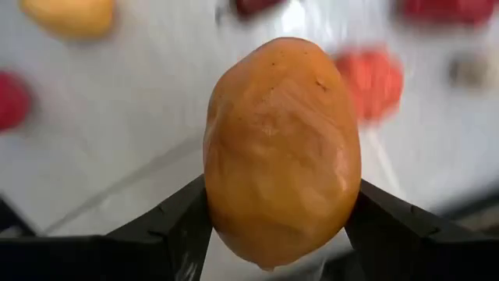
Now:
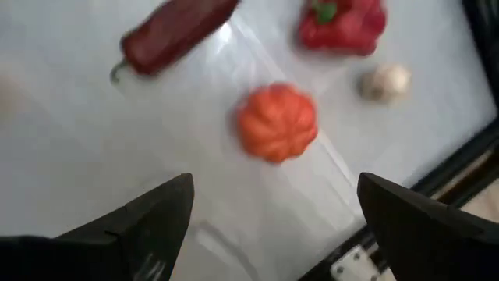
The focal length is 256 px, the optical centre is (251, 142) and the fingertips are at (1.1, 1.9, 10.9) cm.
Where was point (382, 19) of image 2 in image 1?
out of view
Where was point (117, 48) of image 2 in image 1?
out of view
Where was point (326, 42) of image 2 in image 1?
[432, 13]
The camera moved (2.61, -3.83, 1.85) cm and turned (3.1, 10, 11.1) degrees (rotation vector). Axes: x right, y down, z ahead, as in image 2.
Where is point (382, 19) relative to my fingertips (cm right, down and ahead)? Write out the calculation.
In image 1: out of view, so can't triangulate
Depth ≈ 23.7 cm
Right of the camera ≈ 12.2 cm
Down from the camera ≈ -11.6 cm
Offset = (right, down, depth) - fingertips = (12.2, -11.6, 23.7) - (1.1, 1.9, 10.9) = (11.1, -13.5, 12.8) cm
Between the fingers? no
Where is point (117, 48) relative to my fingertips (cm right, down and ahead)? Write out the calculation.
In image 1: out of view, so can't triangulate
Depth ≈ 23.7 cm
Right of the camera ≈ -12.6 cm
Down from the camera ≈ -8.8 cm
Offset = (right, down, depth) - fingertips = (-12.6, -8.8, 23.7) - (1.1, 1.9, 10.9) = (-13.7, -10.7, 12.8) cm
Between the fingers? no
